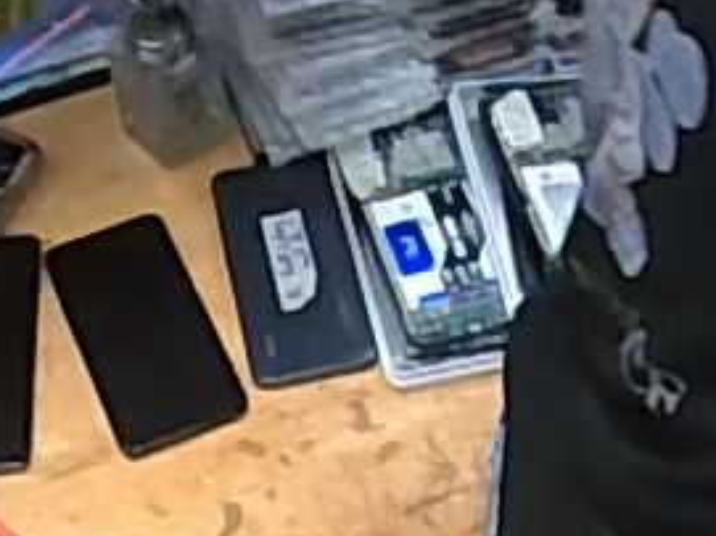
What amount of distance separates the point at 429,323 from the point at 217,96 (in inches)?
7.99

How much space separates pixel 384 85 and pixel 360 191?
0.206ft

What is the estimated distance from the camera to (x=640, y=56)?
1.340 ft

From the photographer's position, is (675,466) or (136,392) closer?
(675,466)

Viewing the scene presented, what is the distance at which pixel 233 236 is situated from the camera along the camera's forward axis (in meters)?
0.94

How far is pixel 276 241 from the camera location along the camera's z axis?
938 millimetres

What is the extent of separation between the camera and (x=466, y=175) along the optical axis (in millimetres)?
936

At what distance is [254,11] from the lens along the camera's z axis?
0.91 meters

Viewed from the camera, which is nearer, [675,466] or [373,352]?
[675,466]

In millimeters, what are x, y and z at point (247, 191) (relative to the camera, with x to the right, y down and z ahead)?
(-66, -46, 962)

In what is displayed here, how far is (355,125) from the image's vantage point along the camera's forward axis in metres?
0.92

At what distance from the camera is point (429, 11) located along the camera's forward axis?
3.045 feet

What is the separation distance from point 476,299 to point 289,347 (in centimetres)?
10.9

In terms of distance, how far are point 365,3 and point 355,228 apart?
129 millimetres

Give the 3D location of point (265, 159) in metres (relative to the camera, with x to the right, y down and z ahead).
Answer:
(-0.056, -0.065, 0.969)

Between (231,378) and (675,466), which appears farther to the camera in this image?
(231,378)

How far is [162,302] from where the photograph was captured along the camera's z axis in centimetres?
92.1

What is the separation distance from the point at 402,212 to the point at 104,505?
0.769ft

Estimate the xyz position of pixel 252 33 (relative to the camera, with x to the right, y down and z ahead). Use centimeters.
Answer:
(-6.0, -13.4, 91.5)

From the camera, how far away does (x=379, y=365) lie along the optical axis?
894 millimetres

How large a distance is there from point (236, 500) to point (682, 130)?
19.71 inches
